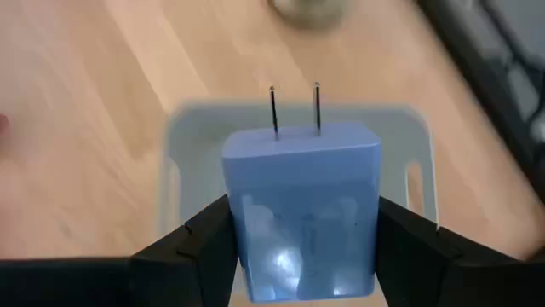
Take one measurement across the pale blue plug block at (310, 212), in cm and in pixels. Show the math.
Actual size: about 4.2 cm
Edge pixels: (234, 218), (377, 207)
Size in pixels = sqrt((377 - 234)^2 + (218 - 207)^2) = 143 px
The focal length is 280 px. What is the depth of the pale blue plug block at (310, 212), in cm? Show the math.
Depth = focal length * actual size / size in pixels = 280 * 4.2 / 143 = 8.2 cm
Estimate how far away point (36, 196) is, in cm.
24.3
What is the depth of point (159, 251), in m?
0.061
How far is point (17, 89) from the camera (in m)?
0.252
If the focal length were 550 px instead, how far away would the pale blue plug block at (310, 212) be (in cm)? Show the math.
Depth = focal length * actual size / size in pixels = 550 * 4.2 / 143 = 16.2 cm
